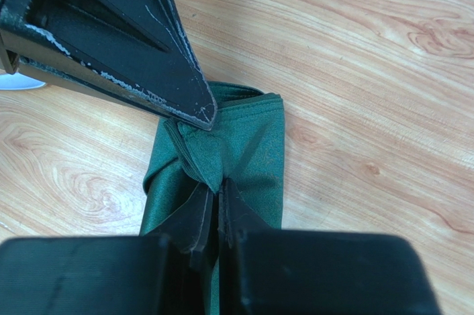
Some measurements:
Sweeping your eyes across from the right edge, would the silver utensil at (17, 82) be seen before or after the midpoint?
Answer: after
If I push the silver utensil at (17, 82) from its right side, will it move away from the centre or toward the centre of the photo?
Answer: away from the centre
